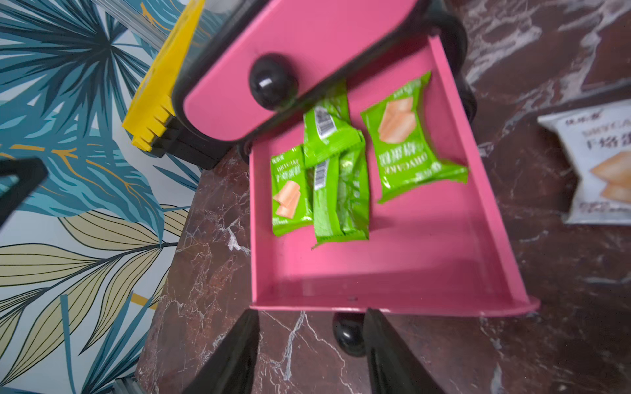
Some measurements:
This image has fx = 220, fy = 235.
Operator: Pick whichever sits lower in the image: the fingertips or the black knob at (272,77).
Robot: the fingertips
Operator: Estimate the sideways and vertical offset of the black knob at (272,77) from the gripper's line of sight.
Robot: left by 2.2 centimeters, then up by 8.7 centimeters
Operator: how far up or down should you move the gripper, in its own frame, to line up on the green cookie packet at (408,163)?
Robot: up by 4.1 centimeters
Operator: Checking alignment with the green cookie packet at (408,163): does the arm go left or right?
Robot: right
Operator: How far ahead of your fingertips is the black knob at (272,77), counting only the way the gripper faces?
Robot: 7.5 centimeters
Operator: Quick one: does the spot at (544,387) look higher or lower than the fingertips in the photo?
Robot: lower
